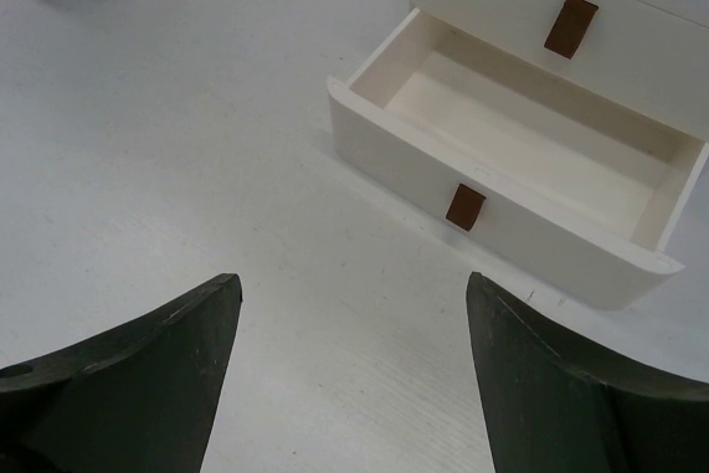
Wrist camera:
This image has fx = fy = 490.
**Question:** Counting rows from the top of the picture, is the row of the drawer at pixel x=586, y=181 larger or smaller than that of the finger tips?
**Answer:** smaller

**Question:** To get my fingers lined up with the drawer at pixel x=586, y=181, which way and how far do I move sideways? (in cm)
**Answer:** right by 18.1 cm

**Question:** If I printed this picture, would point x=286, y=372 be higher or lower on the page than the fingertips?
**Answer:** lower

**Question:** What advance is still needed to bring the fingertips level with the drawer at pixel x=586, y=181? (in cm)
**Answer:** 20.4 cm

